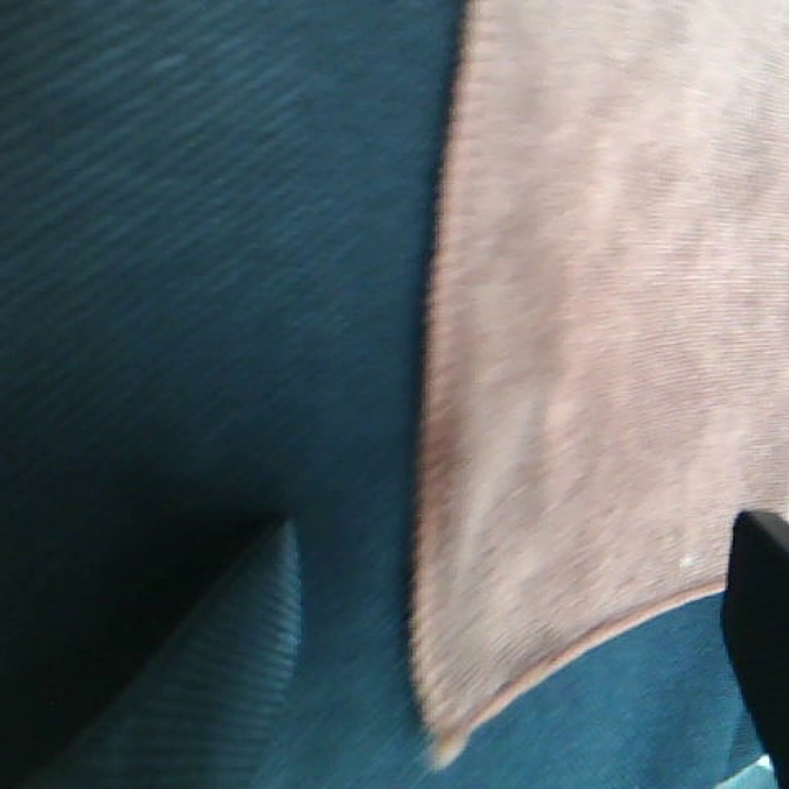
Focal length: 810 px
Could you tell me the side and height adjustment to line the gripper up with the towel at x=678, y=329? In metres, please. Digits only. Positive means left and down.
(-0.040, -0.013)

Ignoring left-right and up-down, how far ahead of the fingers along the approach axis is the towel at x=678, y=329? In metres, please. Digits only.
0.072

